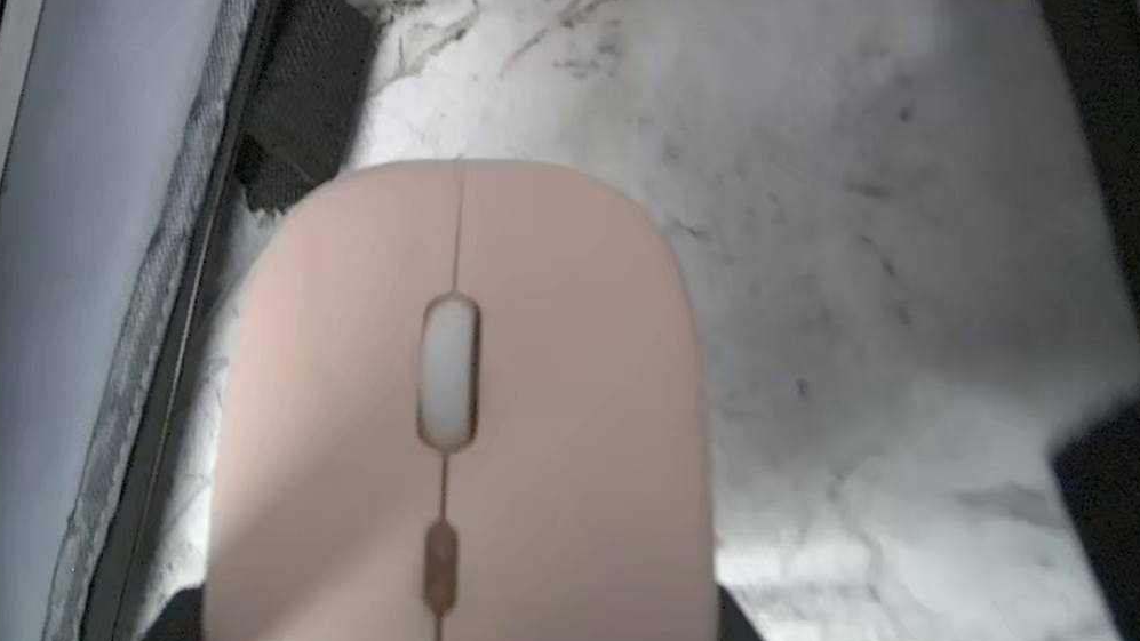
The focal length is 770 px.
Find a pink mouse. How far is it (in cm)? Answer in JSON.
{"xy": [456, 491], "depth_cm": 8.1}
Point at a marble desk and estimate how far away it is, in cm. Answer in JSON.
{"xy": [748, 16], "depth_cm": 13.8}
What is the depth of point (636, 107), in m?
0.15
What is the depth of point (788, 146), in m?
0.14
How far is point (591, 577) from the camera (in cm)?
7.9
